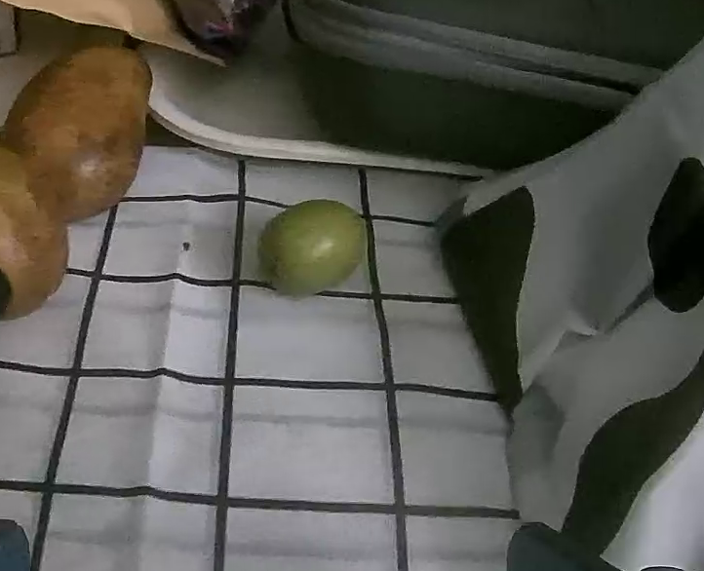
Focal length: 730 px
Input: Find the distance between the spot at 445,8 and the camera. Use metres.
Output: Approximately 0.229 metres
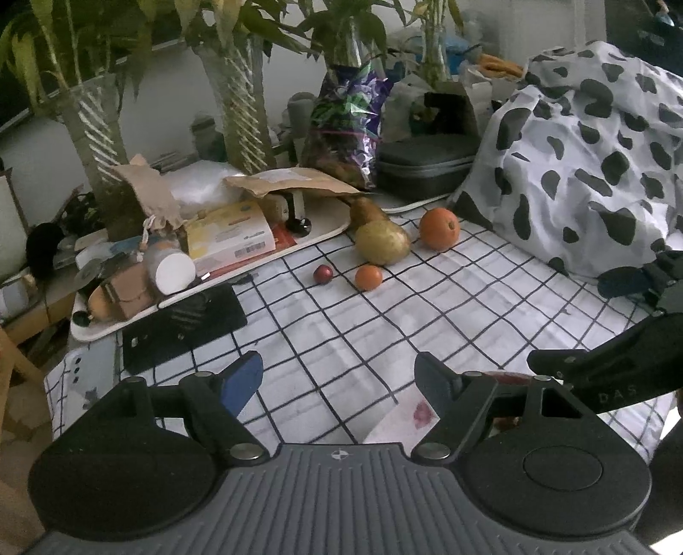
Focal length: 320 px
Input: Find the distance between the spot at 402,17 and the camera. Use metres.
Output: Approximately 0.399 metres
